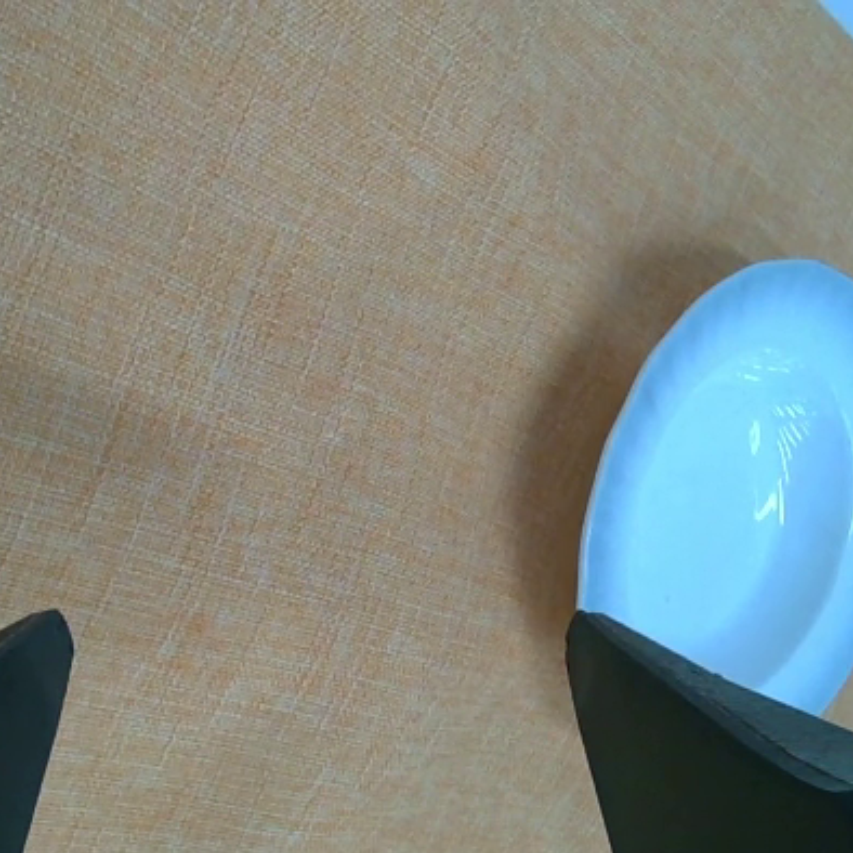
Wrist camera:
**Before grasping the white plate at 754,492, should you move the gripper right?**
Yes.

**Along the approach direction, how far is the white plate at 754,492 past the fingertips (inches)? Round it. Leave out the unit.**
6

